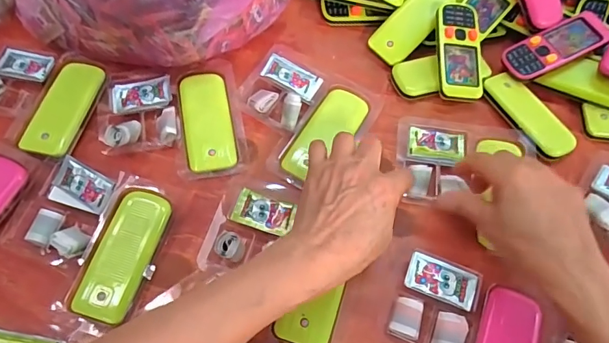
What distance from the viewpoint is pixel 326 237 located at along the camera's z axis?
0.285 meters

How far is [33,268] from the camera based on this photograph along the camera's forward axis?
1.136 feet

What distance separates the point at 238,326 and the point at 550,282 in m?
0.194

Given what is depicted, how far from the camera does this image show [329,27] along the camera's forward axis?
0.494m

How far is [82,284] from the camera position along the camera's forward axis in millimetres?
333

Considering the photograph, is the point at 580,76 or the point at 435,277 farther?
the point at 580,76

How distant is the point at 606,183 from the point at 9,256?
20.73 inches

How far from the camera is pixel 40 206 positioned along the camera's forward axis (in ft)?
1.181

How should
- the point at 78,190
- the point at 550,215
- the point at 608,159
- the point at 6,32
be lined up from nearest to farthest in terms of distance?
the point at 550,215, the point at 78,190, the point at 608,159, the point at 6,32

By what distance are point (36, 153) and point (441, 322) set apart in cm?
37.7

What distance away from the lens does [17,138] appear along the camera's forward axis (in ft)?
1.250

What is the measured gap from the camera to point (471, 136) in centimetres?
40.7

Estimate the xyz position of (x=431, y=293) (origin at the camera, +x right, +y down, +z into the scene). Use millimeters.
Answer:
(101, 98, 338)

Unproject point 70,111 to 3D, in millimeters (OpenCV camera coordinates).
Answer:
(-222, -57, 402)

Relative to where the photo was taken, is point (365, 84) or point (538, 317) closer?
point (538, 317)

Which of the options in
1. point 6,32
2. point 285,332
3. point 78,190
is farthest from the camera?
point 6,32

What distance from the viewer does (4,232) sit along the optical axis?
352mm

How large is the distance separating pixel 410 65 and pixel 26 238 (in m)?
0.390

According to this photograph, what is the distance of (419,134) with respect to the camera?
40.1 centimetres

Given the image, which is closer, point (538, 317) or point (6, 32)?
point (538, 317)

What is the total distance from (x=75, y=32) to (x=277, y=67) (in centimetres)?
19.9

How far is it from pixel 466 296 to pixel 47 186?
36.4cm

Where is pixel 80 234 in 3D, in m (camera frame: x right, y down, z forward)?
(-0.185, 0.052, 0.350)
